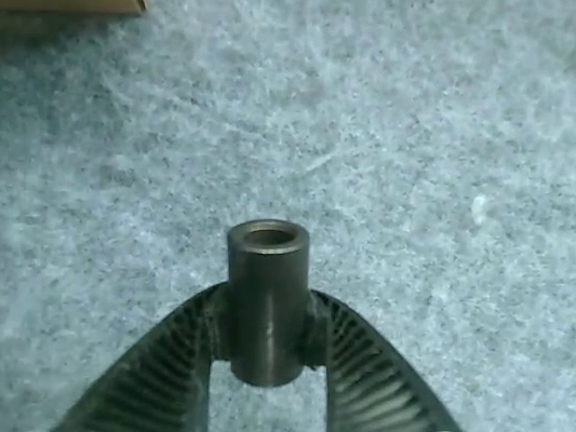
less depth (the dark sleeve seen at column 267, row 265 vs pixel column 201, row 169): the dark sleeve seen at column 267, row 265
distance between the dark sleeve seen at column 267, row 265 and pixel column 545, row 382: 113 mm
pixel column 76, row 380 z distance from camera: 148 mm
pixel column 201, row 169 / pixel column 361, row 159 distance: 51 mm
